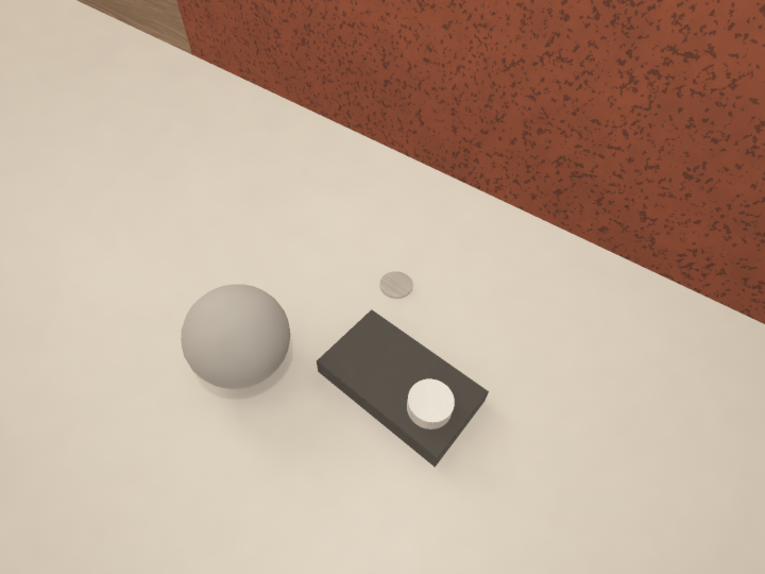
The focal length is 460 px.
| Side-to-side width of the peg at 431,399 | 2.4 cm |
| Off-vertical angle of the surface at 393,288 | 90 degrees |
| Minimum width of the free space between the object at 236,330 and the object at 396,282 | 7.2 cm |
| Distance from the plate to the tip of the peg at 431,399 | 0.9 cm |
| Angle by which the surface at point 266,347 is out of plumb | 27 degrees |
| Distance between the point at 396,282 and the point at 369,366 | 7.4 cm |
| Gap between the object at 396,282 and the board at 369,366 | 2.2 cm |
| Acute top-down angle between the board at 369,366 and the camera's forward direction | 52 degrees |
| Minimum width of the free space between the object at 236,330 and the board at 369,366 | 1.7 cm |
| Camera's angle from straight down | 39 degrees |
